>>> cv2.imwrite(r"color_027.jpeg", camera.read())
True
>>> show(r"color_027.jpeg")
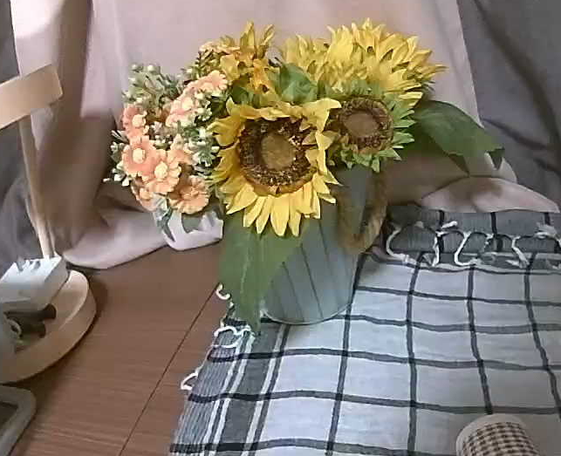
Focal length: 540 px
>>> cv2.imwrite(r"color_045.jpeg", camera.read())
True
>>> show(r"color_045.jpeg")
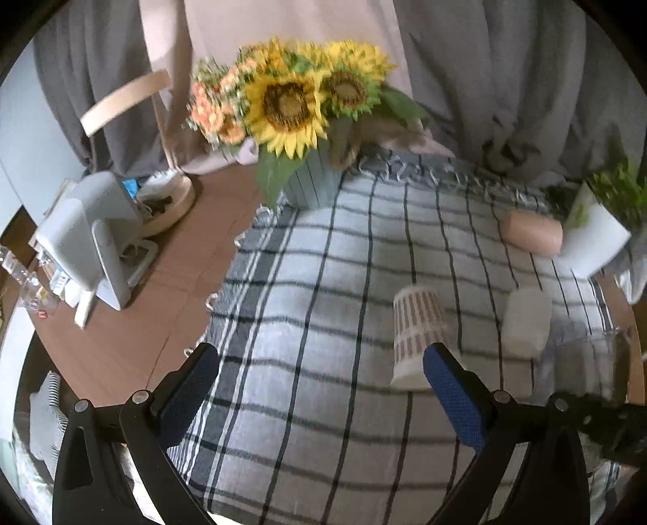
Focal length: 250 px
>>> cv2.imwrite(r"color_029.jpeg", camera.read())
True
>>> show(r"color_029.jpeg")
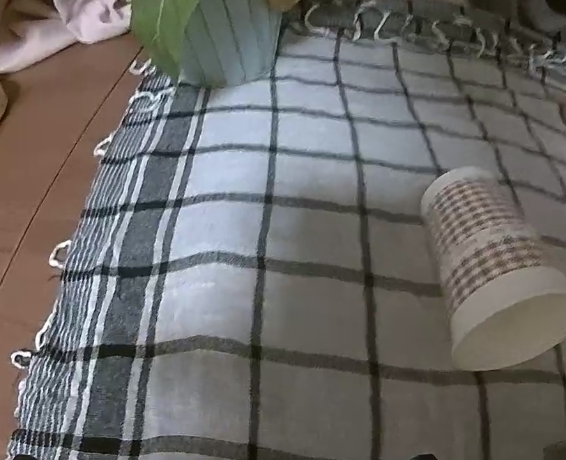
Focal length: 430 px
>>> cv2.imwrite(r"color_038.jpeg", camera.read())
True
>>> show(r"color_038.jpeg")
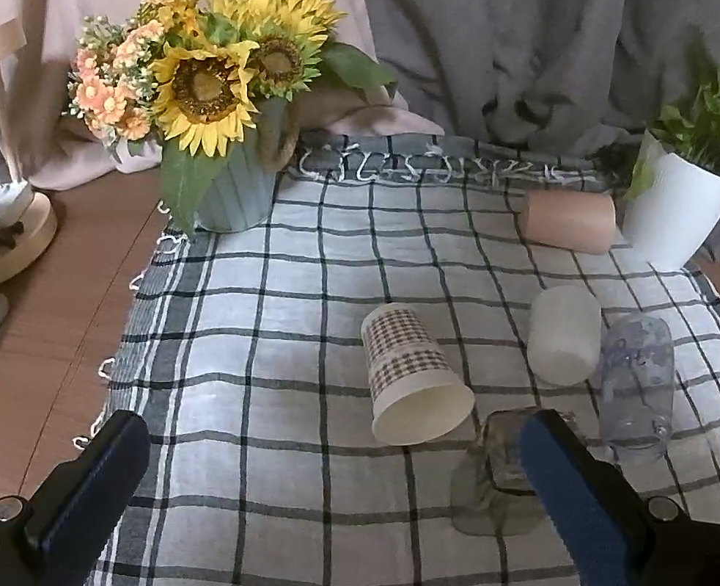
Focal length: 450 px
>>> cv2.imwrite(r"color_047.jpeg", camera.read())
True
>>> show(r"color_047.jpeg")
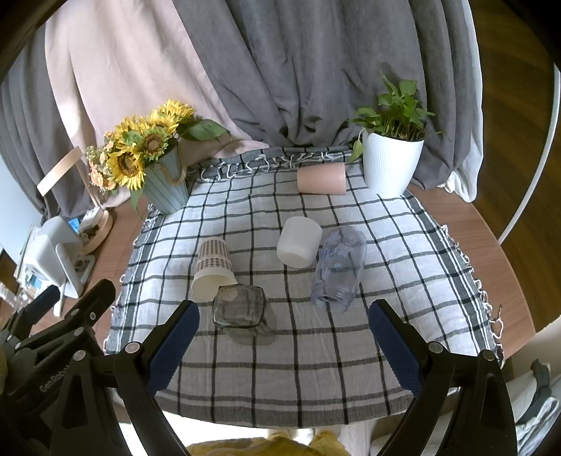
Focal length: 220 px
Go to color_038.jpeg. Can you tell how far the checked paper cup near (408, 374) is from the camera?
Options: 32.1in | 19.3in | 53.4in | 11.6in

11.6in

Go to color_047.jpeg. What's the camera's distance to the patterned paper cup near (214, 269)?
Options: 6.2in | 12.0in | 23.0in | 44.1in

12.0in

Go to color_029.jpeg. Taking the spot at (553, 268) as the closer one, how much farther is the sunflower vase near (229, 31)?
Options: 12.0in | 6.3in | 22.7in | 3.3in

6.3in

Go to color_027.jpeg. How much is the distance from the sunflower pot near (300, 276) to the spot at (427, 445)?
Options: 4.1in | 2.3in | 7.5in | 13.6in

7.5in

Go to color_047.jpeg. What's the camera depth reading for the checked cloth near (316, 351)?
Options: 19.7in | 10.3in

10.3in

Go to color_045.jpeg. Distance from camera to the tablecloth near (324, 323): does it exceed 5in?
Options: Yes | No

Yes

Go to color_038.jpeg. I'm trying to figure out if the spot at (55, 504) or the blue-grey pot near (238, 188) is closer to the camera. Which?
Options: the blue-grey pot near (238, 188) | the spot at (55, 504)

the spot at (55, 504)

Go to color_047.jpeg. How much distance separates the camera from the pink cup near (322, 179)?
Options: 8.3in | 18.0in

18.0in

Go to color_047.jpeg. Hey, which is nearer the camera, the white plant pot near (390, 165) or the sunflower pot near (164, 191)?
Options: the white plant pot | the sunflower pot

the white plant pot

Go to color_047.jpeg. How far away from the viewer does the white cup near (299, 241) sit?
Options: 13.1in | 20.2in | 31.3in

13.1in

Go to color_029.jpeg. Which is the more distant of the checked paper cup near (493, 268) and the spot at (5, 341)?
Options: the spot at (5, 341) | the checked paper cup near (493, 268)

the spot at (5, 341)

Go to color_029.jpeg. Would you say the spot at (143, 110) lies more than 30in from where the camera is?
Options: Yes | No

No

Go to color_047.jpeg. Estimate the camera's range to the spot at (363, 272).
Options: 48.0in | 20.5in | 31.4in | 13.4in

13.4in

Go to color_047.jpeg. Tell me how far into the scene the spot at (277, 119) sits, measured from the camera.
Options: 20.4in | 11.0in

20.4in

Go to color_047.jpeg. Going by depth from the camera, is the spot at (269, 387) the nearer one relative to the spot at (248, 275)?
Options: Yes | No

Yes

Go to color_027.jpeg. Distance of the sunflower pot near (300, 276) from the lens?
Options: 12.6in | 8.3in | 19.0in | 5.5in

19.0in

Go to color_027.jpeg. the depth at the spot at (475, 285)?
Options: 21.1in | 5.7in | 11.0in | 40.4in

21.1in

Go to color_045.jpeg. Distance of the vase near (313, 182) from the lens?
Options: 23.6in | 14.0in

14.0in

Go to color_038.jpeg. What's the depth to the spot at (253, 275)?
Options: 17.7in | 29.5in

17.7in

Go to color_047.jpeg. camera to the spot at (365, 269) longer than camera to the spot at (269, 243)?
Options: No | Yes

No

